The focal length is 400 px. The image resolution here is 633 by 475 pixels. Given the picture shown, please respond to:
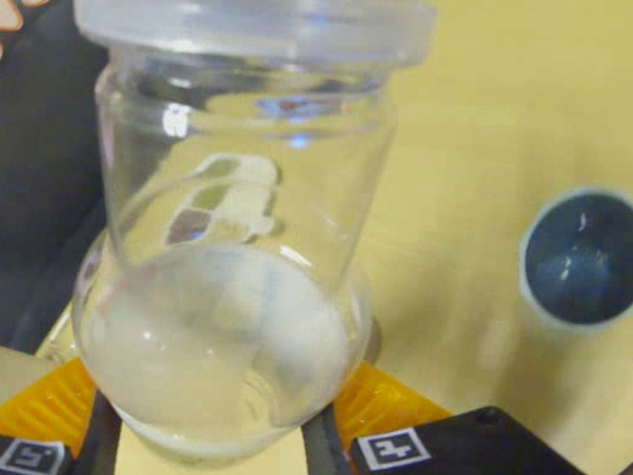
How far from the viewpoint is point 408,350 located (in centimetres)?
28.5

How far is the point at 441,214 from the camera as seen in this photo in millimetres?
322

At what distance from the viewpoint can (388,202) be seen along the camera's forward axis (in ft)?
1.170

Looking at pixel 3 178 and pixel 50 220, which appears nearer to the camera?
pixel 3 178

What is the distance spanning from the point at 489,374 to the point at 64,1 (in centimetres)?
80.7

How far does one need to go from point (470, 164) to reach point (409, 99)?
0.121 meters

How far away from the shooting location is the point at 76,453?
6.9 centimetres

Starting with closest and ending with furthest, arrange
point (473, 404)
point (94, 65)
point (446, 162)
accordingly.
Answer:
point (473, 404) < point (446, 162) < point (94, 65)

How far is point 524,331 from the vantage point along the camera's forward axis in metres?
0.244

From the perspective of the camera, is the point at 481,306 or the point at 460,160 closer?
the point at 481,306

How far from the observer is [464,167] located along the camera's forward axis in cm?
32.7

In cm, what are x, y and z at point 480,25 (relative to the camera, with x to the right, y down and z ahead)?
(20.9, -26.1, 37.4)

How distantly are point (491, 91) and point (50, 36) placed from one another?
665 mm

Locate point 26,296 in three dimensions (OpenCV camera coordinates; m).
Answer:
(-0.547, 0.154, 0.625)

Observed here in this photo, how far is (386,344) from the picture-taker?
29.7cm

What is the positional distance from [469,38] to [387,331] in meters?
0.357

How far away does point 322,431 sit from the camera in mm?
93

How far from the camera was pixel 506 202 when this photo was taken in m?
0.293

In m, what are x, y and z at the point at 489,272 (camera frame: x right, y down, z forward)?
(0.130, 0.032, 0.279)

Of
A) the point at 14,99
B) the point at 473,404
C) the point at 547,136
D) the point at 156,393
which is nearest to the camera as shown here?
the point at 156,393

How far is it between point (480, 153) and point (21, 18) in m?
0.704

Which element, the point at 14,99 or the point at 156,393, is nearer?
the point at 156,393

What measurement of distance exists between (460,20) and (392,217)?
29.5cm
